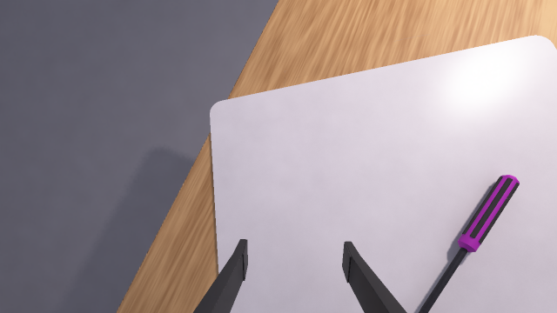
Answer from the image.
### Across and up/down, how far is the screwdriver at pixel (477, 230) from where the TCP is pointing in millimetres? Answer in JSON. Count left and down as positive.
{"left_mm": -147, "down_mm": -3}

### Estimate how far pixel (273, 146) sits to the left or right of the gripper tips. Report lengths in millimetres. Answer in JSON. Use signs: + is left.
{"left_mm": 19}

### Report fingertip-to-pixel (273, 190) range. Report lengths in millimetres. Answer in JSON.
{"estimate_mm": 84}

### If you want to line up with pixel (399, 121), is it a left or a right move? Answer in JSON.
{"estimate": "right"}

